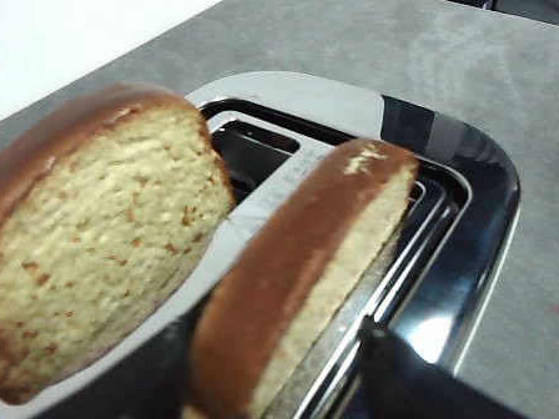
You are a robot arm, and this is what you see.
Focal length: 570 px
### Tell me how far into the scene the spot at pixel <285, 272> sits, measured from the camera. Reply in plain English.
The range from the camera to the spot at pixel <285, 272> is 13.0 centimetres.

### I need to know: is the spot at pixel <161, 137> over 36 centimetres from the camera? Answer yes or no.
no

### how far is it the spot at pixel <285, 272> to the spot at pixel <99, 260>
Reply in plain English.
The estimated distance from the spot at pixel <99, 260> to the spot at pixel <285, 272> is 7.8 centimetres.

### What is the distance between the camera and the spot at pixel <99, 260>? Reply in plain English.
The camera sees the spot at pixel <99, 260> at a depth of 18.0 centimetres.

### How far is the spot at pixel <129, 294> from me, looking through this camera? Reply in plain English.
Relative to the camera, the spot at pixel <129, 294> sits at a depth of 18.2 centimetres.

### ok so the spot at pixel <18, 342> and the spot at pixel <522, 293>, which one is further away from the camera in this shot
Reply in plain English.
Checking the spot at pixel <18, 342> against the spot at pixel <522, 293>, the farther from the camera turns out to be the spot at pixel <522, 293>.

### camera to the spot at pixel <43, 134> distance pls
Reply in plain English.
Measured from the camera, the spot at pixel <43, 134> is 16.9 centimetres away.

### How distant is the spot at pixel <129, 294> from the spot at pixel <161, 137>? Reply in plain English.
A straight line from the spot at pixel <161, 137> to the spot at pixel <129, 294> would be 5.4 centimetres long.

